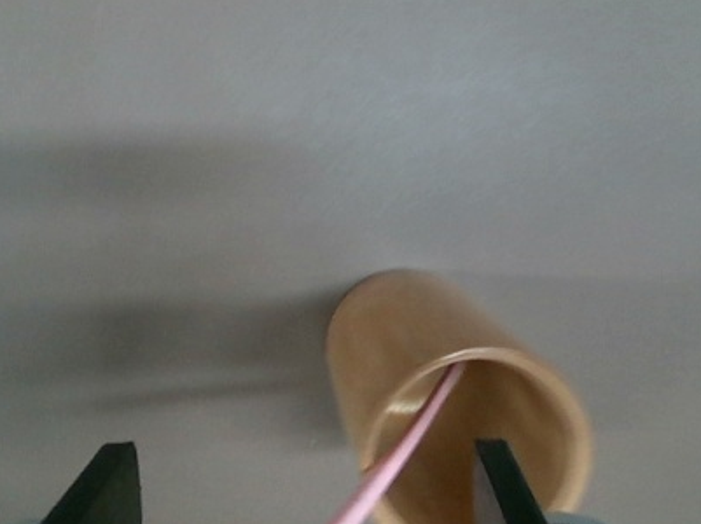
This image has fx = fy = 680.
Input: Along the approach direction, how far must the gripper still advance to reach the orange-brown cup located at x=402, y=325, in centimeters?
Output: 10.0 centimeters.
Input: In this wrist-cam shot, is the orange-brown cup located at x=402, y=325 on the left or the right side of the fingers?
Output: Right.
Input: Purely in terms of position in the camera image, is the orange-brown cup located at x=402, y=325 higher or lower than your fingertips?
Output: Higher.
